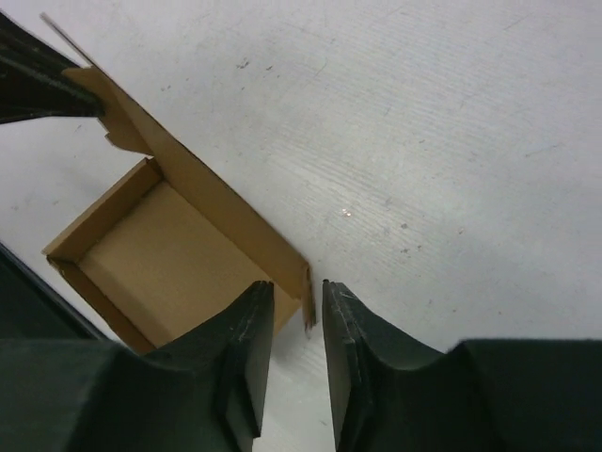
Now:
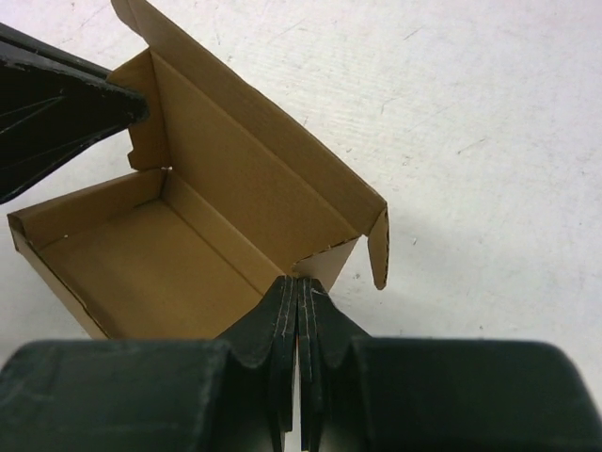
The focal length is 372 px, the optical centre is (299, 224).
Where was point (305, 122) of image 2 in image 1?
[388, 110]
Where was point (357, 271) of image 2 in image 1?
[406, 247]
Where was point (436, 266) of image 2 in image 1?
[475, 256]
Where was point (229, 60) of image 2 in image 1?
[332, 43]
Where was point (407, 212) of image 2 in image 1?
[461, 204]
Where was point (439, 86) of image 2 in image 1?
[527, 84]
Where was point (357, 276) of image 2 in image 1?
[406, 251]
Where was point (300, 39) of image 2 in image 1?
[400, 24]
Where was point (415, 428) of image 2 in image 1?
on the gripper
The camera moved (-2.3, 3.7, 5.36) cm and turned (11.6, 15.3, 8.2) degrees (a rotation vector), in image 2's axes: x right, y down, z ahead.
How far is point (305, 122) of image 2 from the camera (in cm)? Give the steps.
Same point in image 1: (388, 110)
Lens distortion: small
Corrected for the turn = (388, 110) rotated by (-11.6, -15.3, -8.2) degrees = (275, 187)
Parallax in y = 187 - 122 = 65 px
Pixels from centre = 187 - 224 = -37 px
Depth = (focal length · move down - pixels from centre · move ahead) / parallax = (372 · 3.7 - (-37) · 5.36) / 65 = (1376.4 - (-198.32)) / 65 = 1574.72 / 65 = 24.2 cm
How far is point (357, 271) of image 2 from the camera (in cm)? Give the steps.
Same point in image 1: (406, 247)
Lens distortion: small
Corrected for the turn = (406, 247) rotated by (-11.6, -15.3, -8.2) degrees = (313, 314)
Parallax in x = 313 - 357 = -44 px
Pixels from centre = 313 - 299 = 14 px
Depth = (focal length · move right - pixels from centre · move ahead) / parallax = (372 · (-2.3) - 14 · 5.36) / (-44) = (-855.6 - 75.04) / (-44) = -930.64 / (-44) = 21.2 cm
